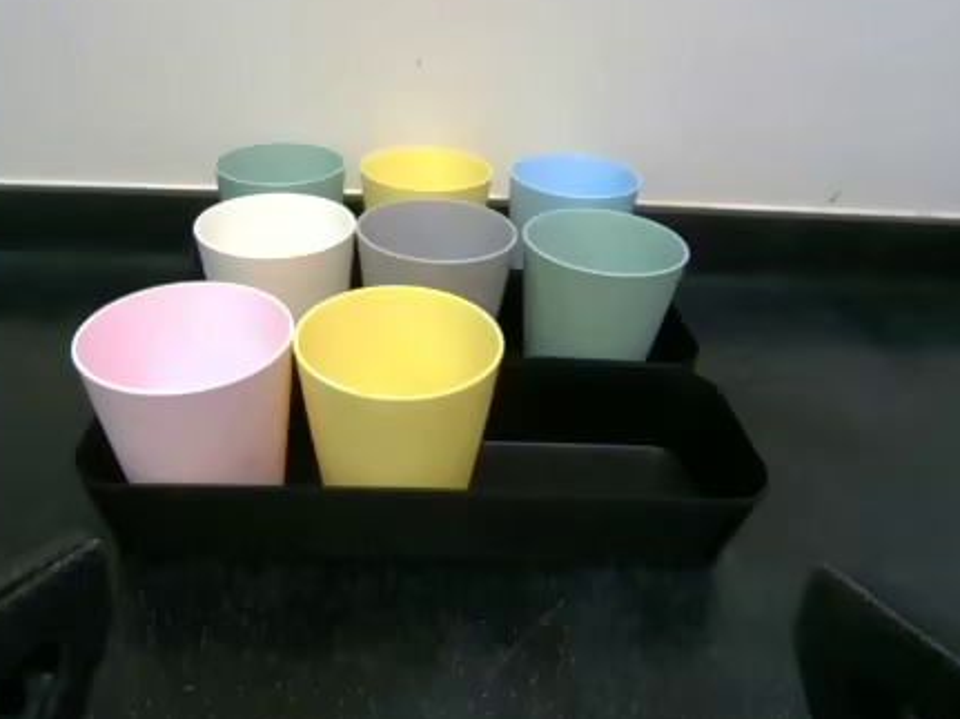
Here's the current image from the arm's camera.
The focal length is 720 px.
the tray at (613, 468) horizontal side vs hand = Right.
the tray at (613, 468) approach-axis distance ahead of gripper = 20.6 centimeters.
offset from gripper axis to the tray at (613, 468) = 7.6 centimeters to the right, then 11.2 centimeters down.
